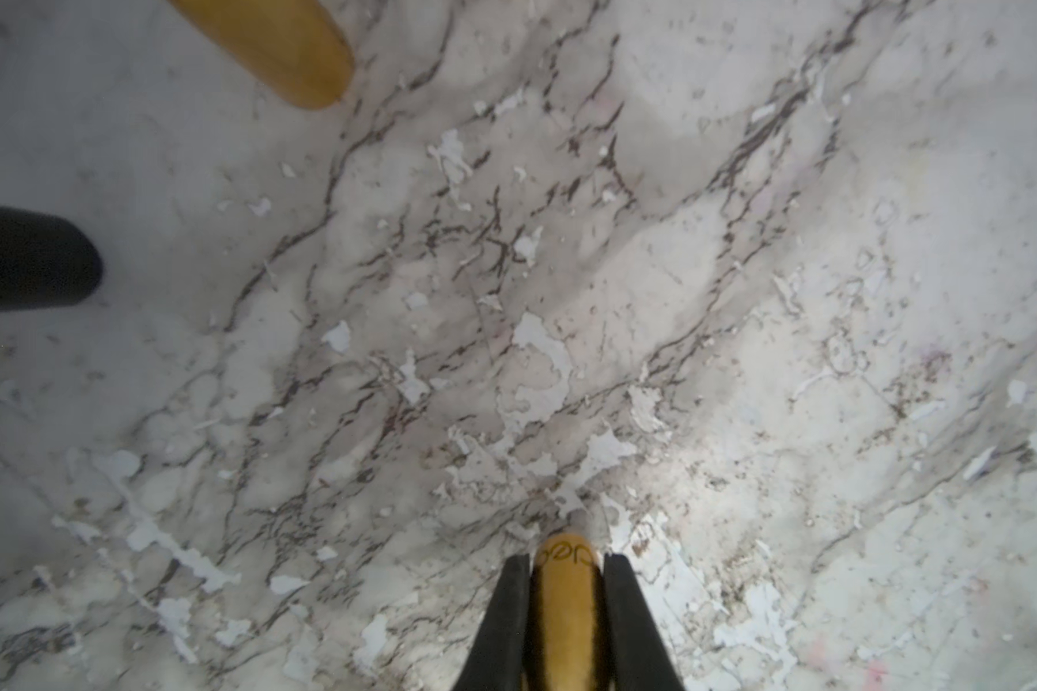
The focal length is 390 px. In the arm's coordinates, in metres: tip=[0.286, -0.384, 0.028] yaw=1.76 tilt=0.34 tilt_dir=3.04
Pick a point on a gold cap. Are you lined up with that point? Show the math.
Gold cap: pixel (565, 598)
Spot straight below the gripper: (558, 571)
Gap right in the picture ≈ -0.001 m
Gap up in the picture ≈ 0.006 m, ignoring height (the point only appears below the landing spot because of the viewpoint)
Picture right, in the arm's axes = (cos(yaw), sin(yaw)) = (cos(1.76), sin(1.76)) = (-0.188, 0.982)
Picture up, in the arm's axes = (-sin(yaw), cos(yaw)) = (-0.982, -0.188)
Move = gap right × picture right + gap up × picture up = -0.001 × (-0.188, 0.982) + 0.006 × (-0.982, -0.188) = (-0.006, -0.002) m
Target = tip + move = (0.286, -0.384) + (-0.006, -0.002) = (0.280, -0.386) m
Length of the move = √((-0.006)² + (-0.002)²) = 0.006 m
Lined up (within 0.02 m)? 0.006 < 0.02, so yes
